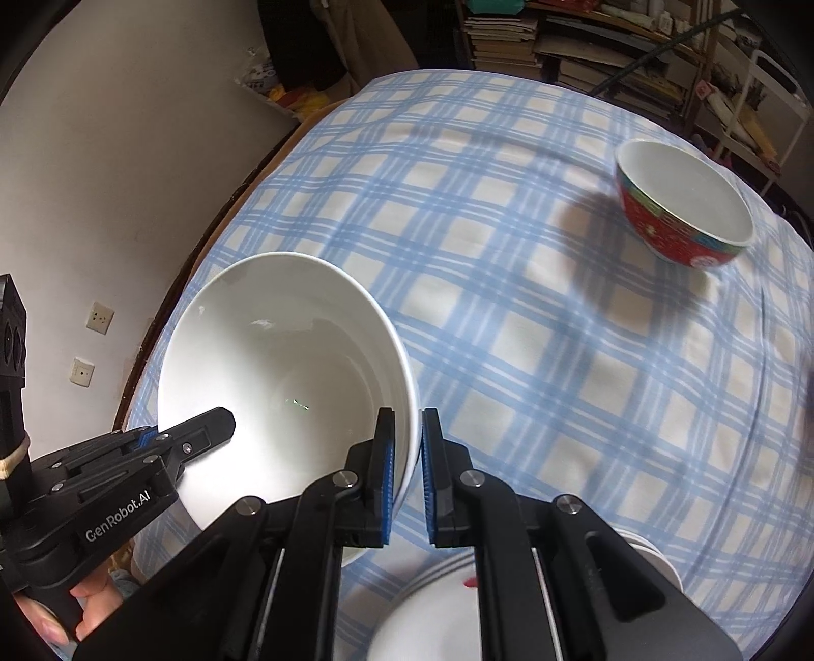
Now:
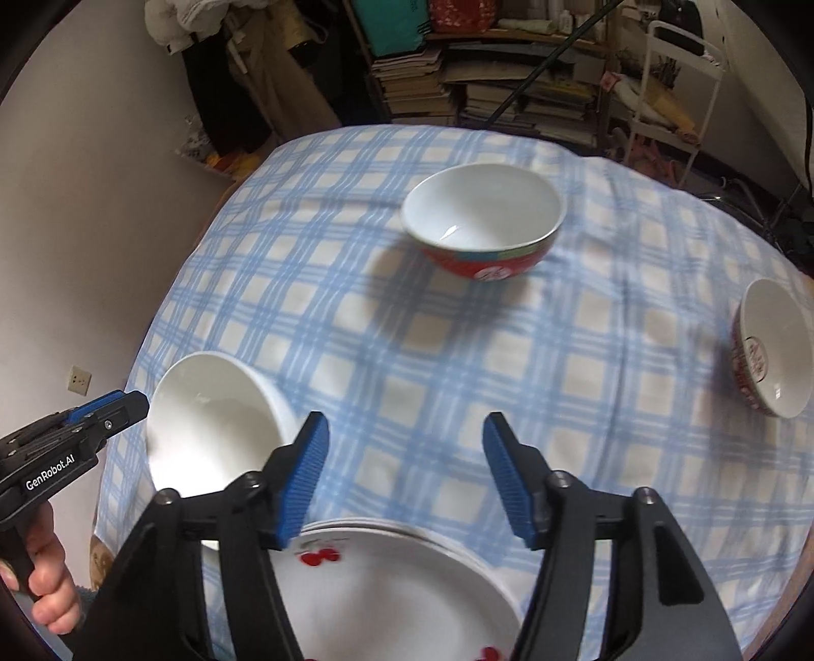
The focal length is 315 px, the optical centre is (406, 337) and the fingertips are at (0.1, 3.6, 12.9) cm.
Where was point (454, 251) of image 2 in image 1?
[692, 229]
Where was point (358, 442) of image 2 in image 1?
[547, 429]
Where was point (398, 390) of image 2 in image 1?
[606, 369]
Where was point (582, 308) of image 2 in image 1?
[739, 313]
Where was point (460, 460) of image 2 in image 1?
[657, 453]
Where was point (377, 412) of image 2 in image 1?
[578, 394]
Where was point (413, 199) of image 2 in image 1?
[625, 161]
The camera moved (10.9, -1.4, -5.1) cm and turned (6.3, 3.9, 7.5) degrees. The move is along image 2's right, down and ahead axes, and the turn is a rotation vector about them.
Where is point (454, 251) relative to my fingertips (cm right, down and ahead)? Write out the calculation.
Match in image 1: (692, 229)
Lens distortion: too large to triangulate
Depth by eye ≈ 17.2 cm
Right of the camera = (x − centre x) × depth / focal length = (454 − 406) × 17.2 / 315 = 2.6 cm
Down from the camera = (y − centre y) × depth / focal length = (251 − 337) × 17.2 / 315 = -4.7 cm
Offset = (right, down, depth) − fingertips = (2.6, -4.7, 17.2) − (0.1, 3.6, 12.9) = (2.5, -8.3, 4.3) cm
Between the fingers? no
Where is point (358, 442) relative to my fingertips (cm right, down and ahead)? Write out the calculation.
Match in image 1: (547, 429)
Lens distortion: too large to triangulate
Depth by eye ≈ 20.2 cm
Right of the camera ≈ -3.2 cm
Down from the camera ≈ 7.1 cm
Offset = (right, down, depth) − fingertips = (-3.2, 7.1, 20.2) − (0.1, 3.6, 12.9) = (-3.3, 3.5, 7.3) cm
Between the fingers? no
